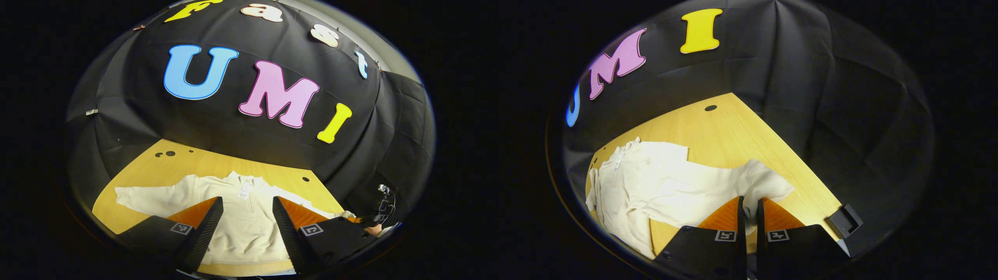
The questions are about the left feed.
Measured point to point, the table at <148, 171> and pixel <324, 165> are 112.3 centimeters apart.
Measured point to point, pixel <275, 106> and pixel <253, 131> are 18.6 centimeters apart.
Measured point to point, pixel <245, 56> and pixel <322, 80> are 41.3 centimeters apart.
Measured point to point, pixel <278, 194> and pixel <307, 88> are 60.2 centimeters apart.
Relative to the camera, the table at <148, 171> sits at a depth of 41.5 centimeters.
